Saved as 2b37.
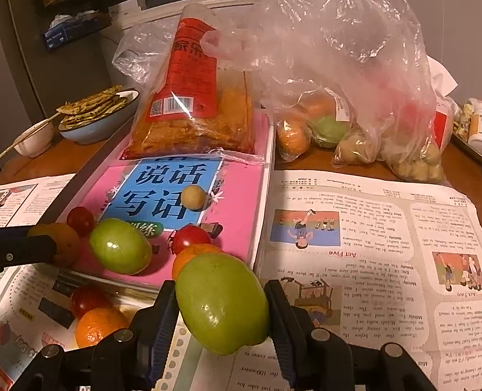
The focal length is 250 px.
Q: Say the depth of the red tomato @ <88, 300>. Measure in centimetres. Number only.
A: 14.5
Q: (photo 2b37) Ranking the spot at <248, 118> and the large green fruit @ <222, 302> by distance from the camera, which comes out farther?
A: spot at <248, 118>
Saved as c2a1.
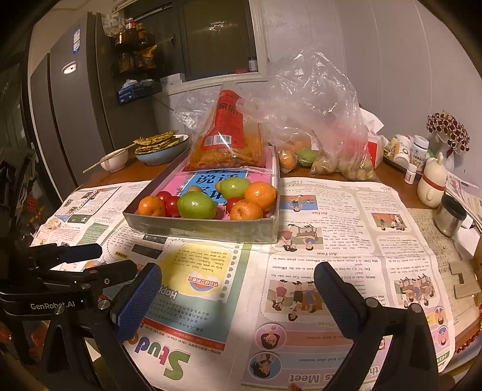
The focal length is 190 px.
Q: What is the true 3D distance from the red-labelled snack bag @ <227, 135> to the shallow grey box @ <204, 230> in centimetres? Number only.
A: 22.6
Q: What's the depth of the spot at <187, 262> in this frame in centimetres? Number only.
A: 21.2
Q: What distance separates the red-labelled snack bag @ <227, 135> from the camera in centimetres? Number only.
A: 36.0
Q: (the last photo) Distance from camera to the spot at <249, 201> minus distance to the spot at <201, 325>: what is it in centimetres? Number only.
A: 7.0
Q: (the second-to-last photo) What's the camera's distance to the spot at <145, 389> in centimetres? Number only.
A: 5.4
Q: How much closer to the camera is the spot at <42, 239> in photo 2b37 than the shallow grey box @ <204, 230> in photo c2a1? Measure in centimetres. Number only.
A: 9.3
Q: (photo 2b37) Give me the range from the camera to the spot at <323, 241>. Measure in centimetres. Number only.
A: 20.5
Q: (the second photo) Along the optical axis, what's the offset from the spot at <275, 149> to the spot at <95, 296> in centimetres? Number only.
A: -28.8
